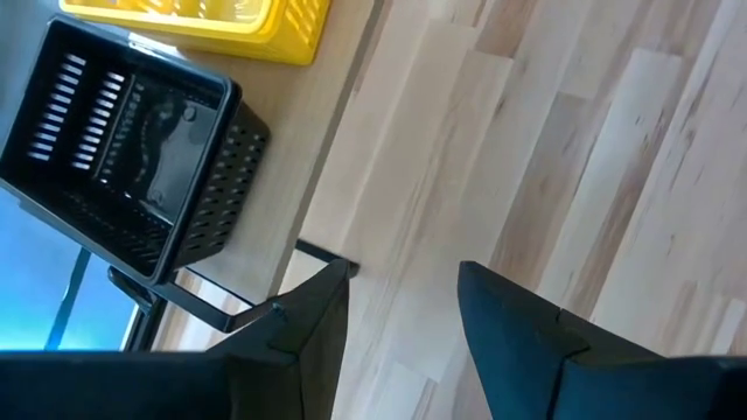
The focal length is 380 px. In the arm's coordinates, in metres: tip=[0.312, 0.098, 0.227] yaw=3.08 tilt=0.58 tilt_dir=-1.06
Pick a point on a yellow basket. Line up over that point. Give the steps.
Yellow basket: at (269, 29)
Going straight down, the gripper lands at: (480, 267)
Error right in the picture ≈ -0.078 m
Error up in the picture ≈ 0.118 m
Picture right, in the arm's axes = (cos(yaw), sin(yaw)) = (cos(3.08), sin(3.08)) = (-0.998, 0.062)
Picture up, in the arm's axes = (-sin(yaw), cos(yaw)) = (-0.062, -0.998)
Move = error right × picture right + error up × picture up = -0.078 × (-0.998, 0.062) + 0.118 × (-0.062, -0.998) = (0.071, -0.123) m
Goal = tip + move = (0.312, 0.098) + (0.071, -0.123) = (0.383, -0.025) m
Length of the move = √(0.071² + (-0.123)²) = 0.142 m
Lined up already (within 0.02 m)? 0.142 ≥ 0.02, so no
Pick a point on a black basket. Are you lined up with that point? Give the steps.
Black basket: at (138, 139)
Going straight down, the gripper lands at: (480, 267)
Error right in the picture ≈ -0.232 m
Error up in the picture ≈ 0.098 m
Picture right, in the arm's axes = (cos(yaw), sin(yaw)) = (cos(3.08), sin(3.08)) = (-0.998, 0.062)
Picture up, in the arm's axes = (-sin(yaw), cos(yaw)) = (-0.062, -0.998)
Move = error right × picture right + error up × picture up = -0.232 × (-0.998, 0.062) + 0.098 × (-0.062, -0.998) = (0.225, -0.112) m
Goal = tip + move = (0.312, 0.098) + (0.225, -0.112) = (0.537, -0.014) m
Length of the move = √(0.225² + (-0.112)²) = 0.251 m
Lined up (within 0.02 m)? 0.251 ≥ 0.02, so no
